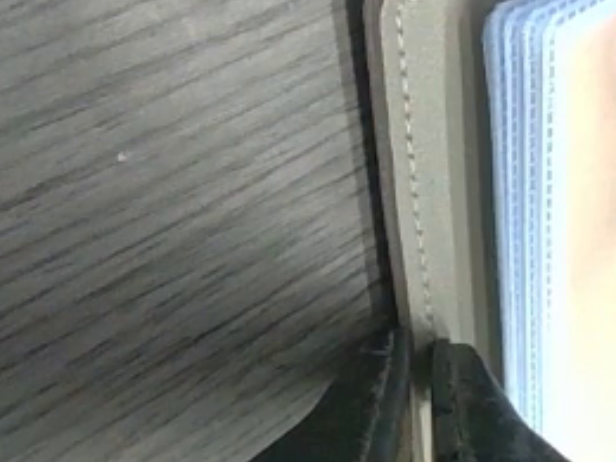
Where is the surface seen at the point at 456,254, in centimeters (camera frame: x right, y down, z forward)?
(2.2, 0.3, 14.6)

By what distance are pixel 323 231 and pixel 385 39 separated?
27mm

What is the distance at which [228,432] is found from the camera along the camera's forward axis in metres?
0.140

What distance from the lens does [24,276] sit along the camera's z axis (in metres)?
0.113

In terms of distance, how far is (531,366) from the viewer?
6.13 inches

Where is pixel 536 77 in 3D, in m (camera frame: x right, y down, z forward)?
(0.030, -0.020, 0.129)

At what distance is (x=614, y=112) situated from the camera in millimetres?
140

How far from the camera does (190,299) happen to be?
127mm

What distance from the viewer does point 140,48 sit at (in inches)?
4.30

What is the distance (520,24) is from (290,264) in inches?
1.66

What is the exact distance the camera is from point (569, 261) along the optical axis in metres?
0.148

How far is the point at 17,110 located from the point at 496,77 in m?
0.059

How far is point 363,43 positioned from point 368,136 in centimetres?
1.3

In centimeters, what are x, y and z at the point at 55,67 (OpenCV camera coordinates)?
(-2.5, -1.6, 10.5)

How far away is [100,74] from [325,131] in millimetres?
31

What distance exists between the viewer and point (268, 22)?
0.116 m

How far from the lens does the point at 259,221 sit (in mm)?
128

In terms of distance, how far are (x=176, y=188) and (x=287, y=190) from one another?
15mm
